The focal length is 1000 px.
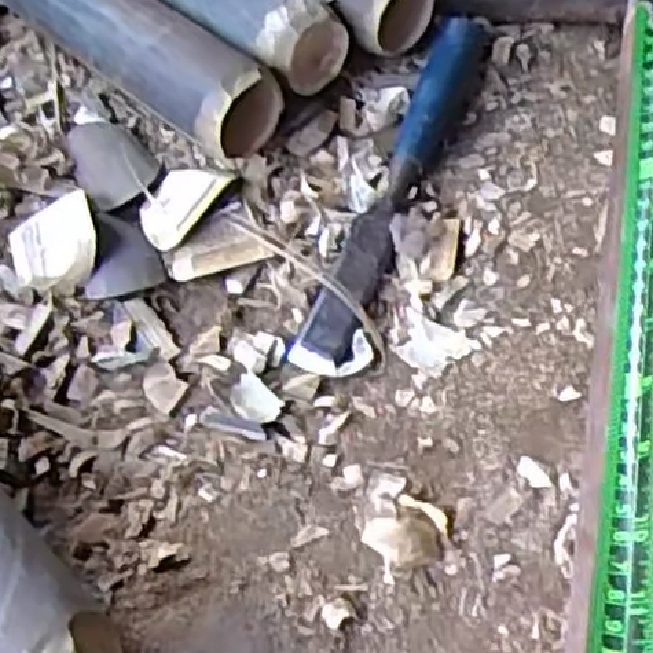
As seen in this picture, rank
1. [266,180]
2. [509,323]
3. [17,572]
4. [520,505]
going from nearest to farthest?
[17,572] → [520,505] → [509,323] → [266,180]

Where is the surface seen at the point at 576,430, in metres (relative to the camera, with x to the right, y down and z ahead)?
(0.113, 0.047, 0.456)

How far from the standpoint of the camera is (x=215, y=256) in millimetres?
520

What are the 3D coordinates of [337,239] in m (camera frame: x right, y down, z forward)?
(0.006, -0.045, 0.521)

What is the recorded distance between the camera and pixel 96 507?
1.478ft

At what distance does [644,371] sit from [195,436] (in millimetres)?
205

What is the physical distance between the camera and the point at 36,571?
1.204 ft

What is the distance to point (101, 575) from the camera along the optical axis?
43.0 cm

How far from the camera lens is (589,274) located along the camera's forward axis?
1.635 feet

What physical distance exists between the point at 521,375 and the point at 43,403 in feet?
0.753

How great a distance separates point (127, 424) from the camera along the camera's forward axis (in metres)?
0.474

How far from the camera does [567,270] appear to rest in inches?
19.80

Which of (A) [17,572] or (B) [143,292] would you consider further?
(B) [143,292]

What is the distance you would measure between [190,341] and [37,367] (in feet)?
0.248

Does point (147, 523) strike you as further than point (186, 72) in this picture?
No

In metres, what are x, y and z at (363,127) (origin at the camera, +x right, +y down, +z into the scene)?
(0.021, -0.112, 0.556)

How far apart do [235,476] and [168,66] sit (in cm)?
21.9

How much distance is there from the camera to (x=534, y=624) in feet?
1.346

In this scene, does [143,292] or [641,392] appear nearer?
[641,392]

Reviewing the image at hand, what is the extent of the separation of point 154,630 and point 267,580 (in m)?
0.049

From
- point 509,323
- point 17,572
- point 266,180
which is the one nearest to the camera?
point 17,572

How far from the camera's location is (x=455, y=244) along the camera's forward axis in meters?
0.520

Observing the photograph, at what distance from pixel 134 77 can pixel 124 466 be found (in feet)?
0.700
